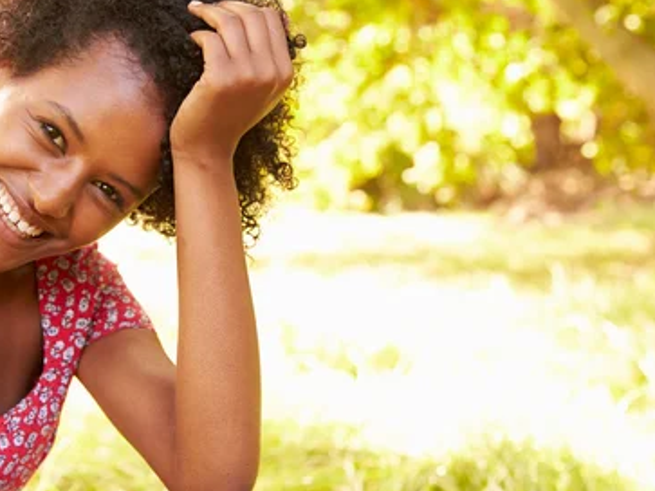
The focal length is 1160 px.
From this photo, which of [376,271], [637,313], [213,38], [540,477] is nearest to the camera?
[213,38]

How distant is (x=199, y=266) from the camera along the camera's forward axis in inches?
75.9

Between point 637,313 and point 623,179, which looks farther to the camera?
point 623,179

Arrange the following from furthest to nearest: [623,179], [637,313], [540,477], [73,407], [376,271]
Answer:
[623,179] → [376,271] → [637,313] → [73,407] → [540,477]

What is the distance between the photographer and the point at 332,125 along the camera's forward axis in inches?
459

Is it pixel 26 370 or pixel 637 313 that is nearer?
pixel 26 370

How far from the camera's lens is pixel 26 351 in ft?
7.04

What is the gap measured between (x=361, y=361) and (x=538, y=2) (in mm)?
4585

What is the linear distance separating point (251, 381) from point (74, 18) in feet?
2.21

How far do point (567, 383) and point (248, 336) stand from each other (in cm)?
251

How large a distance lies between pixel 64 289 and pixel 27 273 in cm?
8

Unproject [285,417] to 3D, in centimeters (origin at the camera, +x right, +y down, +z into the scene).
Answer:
(-14, 58, 395)

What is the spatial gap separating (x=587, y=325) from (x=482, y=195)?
1183 centimetres

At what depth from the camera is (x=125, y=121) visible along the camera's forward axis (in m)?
1.86

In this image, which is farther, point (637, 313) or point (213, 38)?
point (637, 313)

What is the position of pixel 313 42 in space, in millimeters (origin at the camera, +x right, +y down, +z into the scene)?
(-93, -1304, 7462)

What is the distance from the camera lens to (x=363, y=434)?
147 inches

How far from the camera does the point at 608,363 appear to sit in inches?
174

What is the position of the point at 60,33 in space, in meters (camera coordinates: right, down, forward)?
(-0.44, -0.35, 1.92)

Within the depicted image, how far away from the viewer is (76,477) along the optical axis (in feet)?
11.9

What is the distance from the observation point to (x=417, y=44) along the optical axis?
825 cm

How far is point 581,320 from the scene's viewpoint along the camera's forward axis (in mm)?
5067

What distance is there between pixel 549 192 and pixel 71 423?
40.7ft
